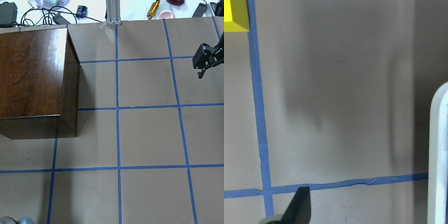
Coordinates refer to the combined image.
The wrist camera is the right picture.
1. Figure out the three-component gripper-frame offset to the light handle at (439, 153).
Right 1.6 inches / up 1.3 inches / back 0.7 inches.
